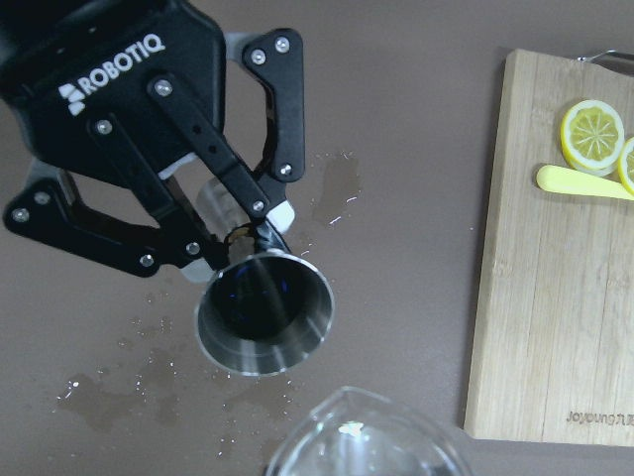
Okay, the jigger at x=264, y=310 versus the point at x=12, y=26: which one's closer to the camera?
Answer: the point at x=12, y=26
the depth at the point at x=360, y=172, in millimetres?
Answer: approximately 379 millimetres
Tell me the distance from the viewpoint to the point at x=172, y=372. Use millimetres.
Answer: approximately 359 millimetres
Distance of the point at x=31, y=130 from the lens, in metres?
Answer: approximately 0.165 metres
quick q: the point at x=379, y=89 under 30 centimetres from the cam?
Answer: no
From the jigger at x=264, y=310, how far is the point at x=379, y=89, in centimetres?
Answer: approximately 26.3 centimetres
